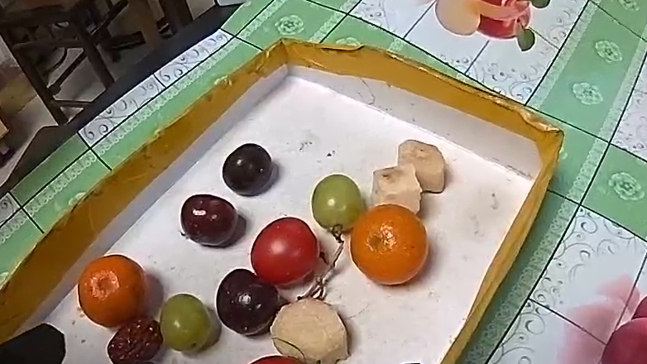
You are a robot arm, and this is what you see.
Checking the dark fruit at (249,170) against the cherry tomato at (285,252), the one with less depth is the cherry tomato.
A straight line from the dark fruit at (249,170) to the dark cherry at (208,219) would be 3.8 centimeters long.
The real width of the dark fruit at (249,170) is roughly 2.8 centimeters.
